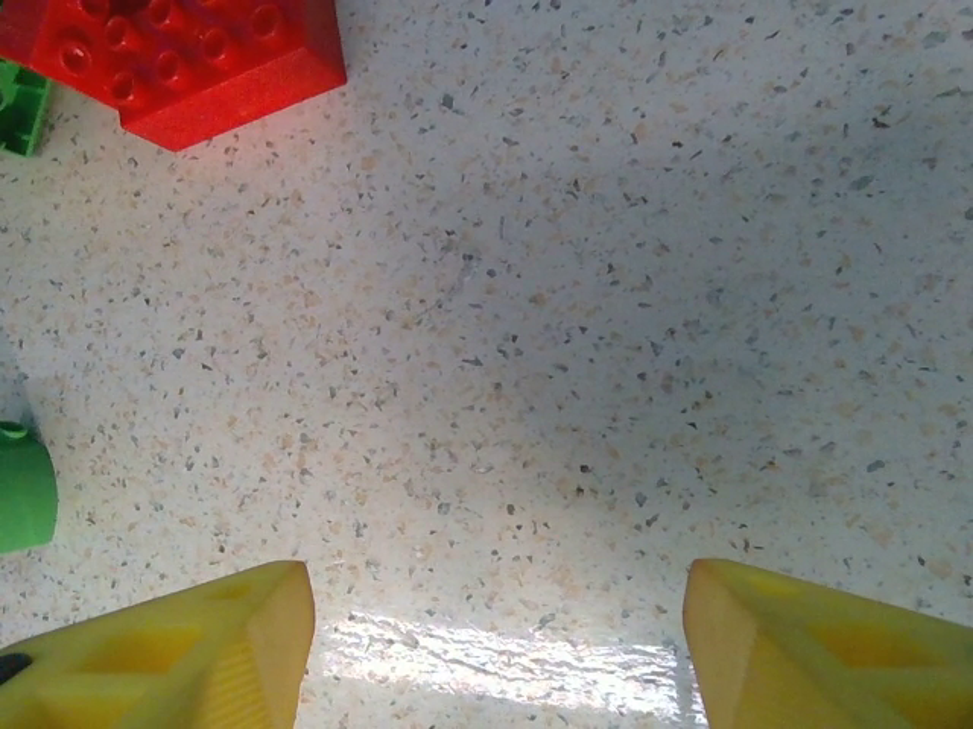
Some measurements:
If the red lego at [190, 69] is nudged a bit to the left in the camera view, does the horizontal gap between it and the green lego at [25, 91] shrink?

yes

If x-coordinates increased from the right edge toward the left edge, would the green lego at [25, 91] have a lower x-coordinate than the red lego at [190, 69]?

no

